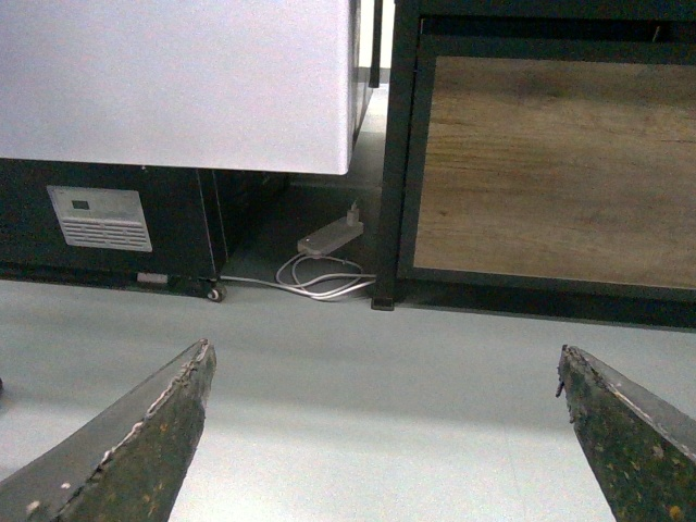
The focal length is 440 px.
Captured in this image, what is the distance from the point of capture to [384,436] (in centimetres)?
73.7

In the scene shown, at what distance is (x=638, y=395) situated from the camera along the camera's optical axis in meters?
0.079

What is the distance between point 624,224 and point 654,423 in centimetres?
92.1

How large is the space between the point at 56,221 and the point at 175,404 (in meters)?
1.080

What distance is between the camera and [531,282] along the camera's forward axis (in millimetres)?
935

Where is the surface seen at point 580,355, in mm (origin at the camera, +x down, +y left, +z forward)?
(19, -50, 93)

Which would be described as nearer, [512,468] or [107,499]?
[107,499]

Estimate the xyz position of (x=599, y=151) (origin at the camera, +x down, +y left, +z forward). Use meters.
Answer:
(-0.204, -0.454, 0.773)

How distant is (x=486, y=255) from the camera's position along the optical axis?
0.908 meters

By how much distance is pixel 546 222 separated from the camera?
2.806ft

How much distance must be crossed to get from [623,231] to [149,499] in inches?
38.38

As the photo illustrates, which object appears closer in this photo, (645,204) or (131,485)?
(131,485)

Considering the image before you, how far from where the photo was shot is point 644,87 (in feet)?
2.327

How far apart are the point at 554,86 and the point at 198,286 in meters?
0.829

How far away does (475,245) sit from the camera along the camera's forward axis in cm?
89.8

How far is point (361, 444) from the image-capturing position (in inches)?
28.55
